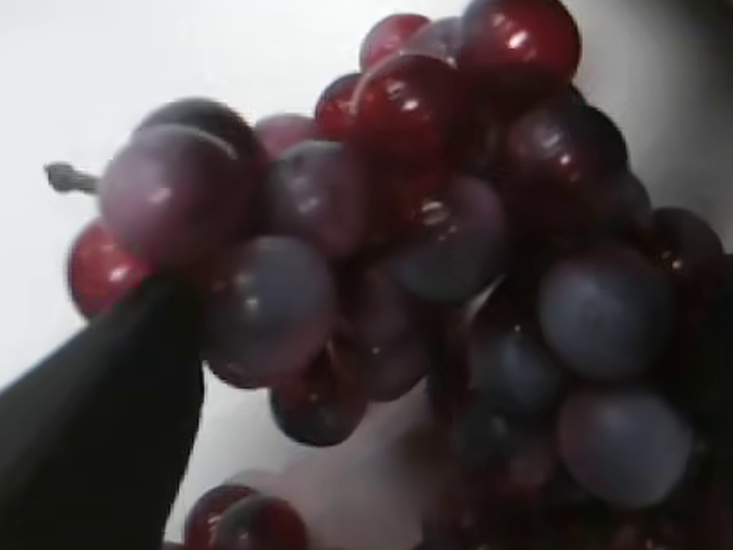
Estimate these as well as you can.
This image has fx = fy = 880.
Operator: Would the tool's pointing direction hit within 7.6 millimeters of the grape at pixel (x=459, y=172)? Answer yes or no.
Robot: no
